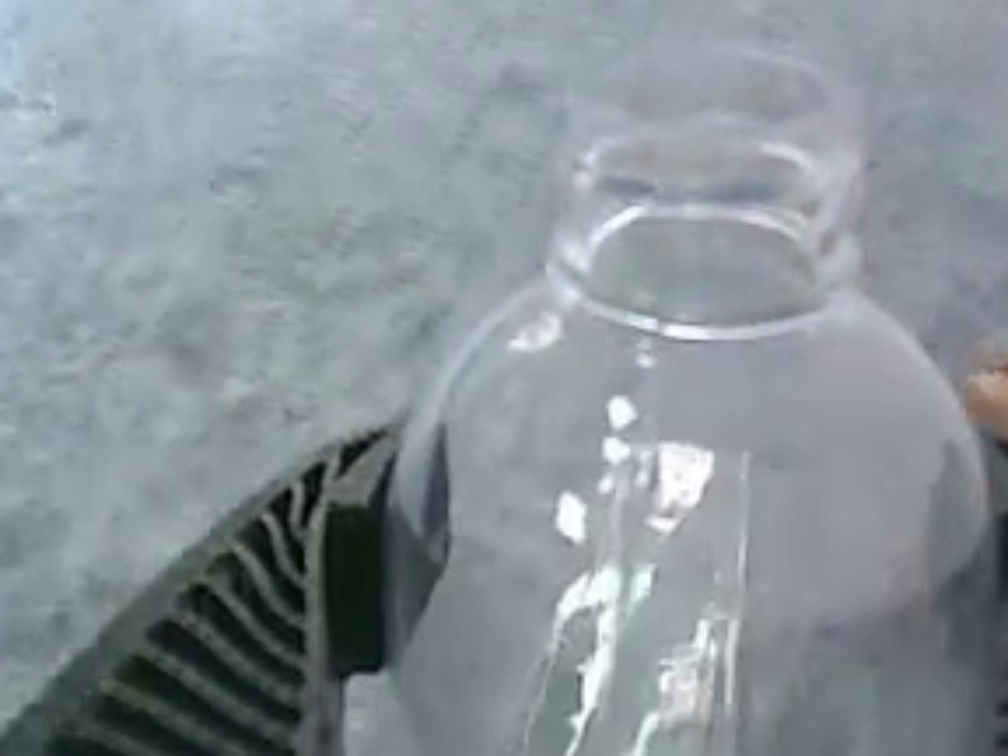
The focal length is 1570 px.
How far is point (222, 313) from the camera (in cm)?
32.7
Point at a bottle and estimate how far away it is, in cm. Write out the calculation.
Position in the image: (694, 596)
Endpoints: (390, 516), (988, 516)
Apparent size = 988 - 390 = 598 px
Real size ~ 4.3 cm
Distance from the camera = focal length * real size / apparent size = 1570 * 4.3 / 598 = 11.3 cm
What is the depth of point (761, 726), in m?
0.107
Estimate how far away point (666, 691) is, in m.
0.107
